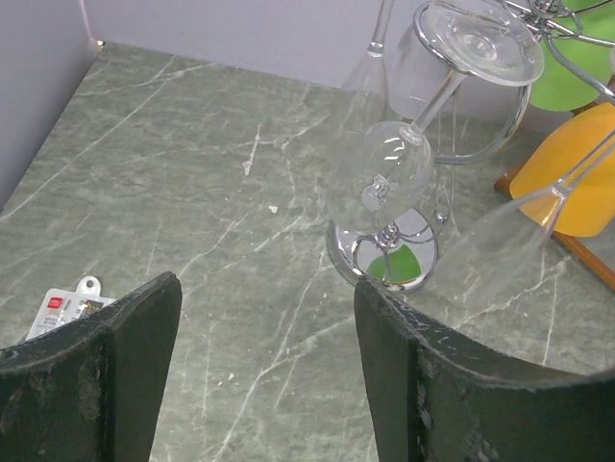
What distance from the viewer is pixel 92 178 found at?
52.3cm

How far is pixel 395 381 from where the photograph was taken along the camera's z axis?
0.321 ft

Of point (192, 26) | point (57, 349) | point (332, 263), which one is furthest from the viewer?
point (192, 26)

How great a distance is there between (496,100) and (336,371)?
0.526 m

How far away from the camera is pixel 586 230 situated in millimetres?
357

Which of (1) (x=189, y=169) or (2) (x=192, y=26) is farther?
(2) (x=192, y=26)

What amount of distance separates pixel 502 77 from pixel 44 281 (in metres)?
0.472

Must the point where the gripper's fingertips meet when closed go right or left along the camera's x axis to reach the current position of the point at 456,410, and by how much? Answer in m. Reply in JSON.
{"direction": "right", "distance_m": 0.037}

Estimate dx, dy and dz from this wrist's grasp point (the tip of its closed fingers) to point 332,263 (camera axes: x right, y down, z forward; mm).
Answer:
(45, 22, 378)

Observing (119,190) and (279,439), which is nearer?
(279,439)

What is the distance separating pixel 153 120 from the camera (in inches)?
23.35

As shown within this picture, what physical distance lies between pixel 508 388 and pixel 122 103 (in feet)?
2.162

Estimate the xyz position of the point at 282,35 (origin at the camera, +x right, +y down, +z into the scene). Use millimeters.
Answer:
(-39, -305, 645)

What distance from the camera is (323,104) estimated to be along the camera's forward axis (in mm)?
678

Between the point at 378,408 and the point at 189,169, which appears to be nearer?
the point at 378,408

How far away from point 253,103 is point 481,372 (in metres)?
0.632

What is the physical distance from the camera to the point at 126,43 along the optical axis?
67.2cm

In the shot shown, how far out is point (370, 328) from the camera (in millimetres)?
125

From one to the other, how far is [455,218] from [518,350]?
0.627 ft

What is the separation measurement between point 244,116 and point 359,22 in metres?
0.221

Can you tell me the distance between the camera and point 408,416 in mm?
87

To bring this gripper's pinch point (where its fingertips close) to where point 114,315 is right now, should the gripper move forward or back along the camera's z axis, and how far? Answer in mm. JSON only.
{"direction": "back", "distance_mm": 50}

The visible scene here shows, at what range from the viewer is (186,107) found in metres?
0.619

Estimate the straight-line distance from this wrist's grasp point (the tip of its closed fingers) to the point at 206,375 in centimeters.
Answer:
32.0

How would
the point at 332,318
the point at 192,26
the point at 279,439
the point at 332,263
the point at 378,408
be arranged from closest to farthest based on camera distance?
1. the point at 378,408
2. the point at 279,439
3. the point at 332,318
4. the point at 332,263
5. the point at 192,26

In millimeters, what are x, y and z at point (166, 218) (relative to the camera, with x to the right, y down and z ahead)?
(-178, -15, 514)

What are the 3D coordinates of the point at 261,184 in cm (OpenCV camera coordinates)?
(-6.3, -6.4, 57.0)
